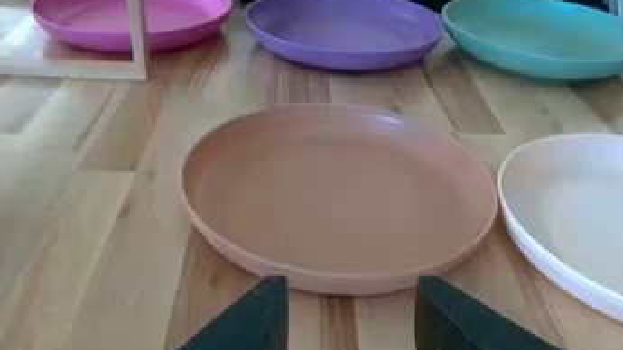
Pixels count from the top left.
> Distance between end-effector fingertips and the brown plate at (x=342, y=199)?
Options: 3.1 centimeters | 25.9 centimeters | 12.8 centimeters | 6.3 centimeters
25.9 centimeters
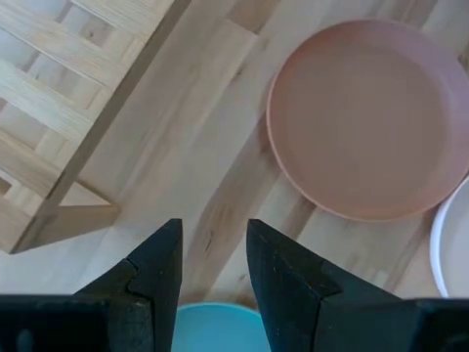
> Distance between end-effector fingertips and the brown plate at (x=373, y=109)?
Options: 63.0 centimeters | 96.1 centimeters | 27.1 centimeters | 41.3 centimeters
27.1 centimeters
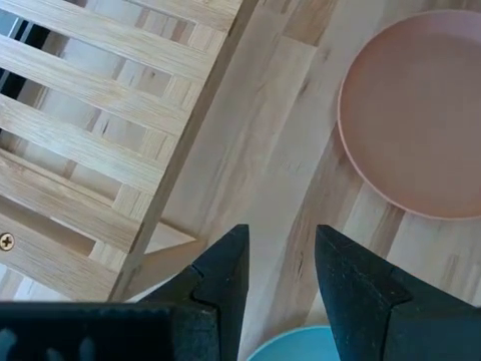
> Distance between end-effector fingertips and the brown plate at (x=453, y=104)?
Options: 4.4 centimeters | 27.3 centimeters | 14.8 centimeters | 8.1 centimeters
27.3 centimeters
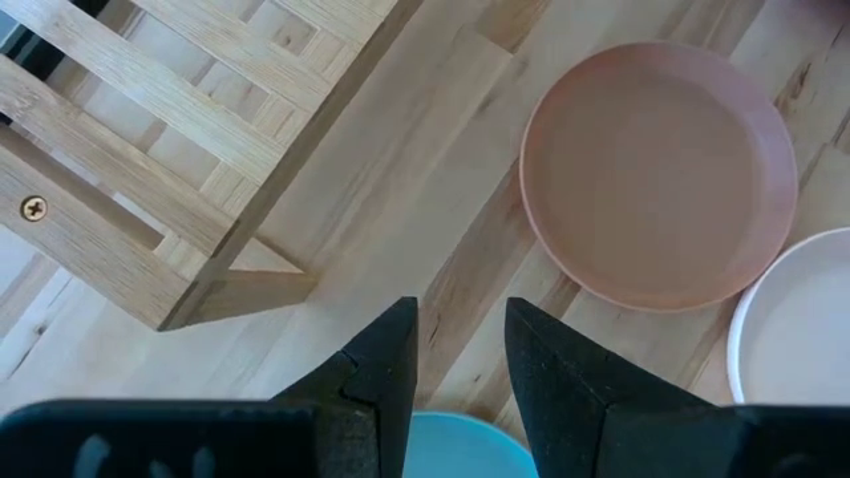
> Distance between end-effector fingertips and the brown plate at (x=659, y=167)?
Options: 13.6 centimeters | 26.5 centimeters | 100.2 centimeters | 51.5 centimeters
26.5 centimeters
